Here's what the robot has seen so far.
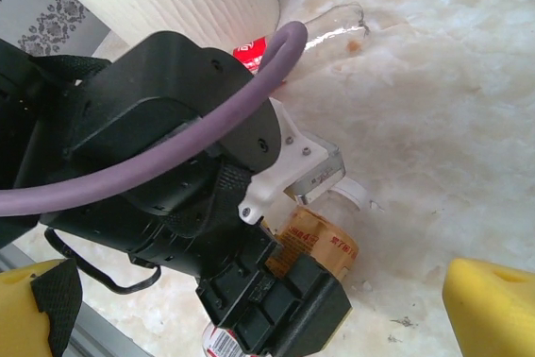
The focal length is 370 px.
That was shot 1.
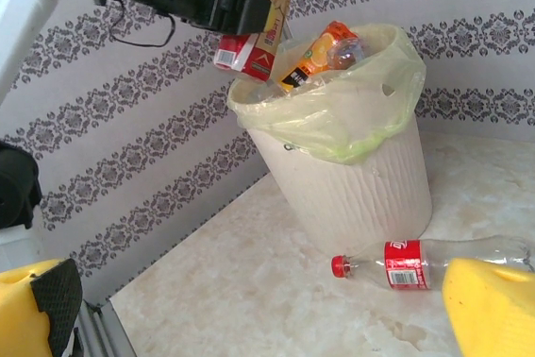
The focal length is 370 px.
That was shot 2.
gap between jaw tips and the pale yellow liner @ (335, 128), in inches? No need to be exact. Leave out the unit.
15
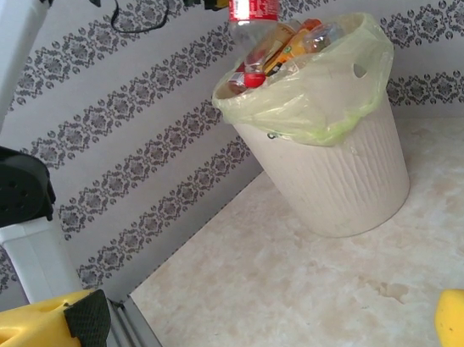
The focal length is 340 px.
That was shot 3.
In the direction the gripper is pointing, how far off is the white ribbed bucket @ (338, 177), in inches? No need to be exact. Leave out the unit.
15
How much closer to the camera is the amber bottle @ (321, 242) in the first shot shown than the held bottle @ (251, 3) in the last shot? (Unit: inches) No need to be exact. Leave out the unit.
4
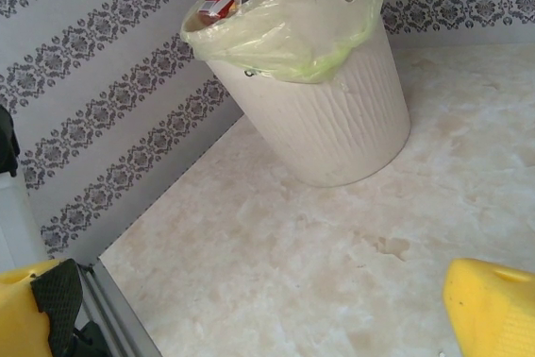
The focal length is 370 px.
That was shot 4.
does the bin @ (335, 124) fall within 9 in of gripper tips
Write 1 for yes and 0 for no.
0
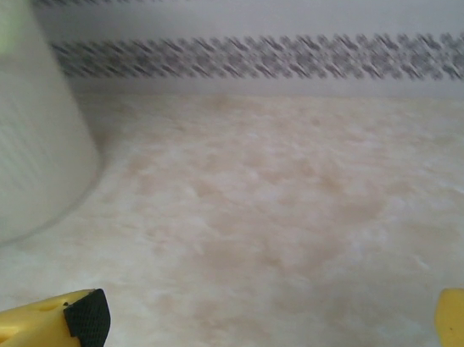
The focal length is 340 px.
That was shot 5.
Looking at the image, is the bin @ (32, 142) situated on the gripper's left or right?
left
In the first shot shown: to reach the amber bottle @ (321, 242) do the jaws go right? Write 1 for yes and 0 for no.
1
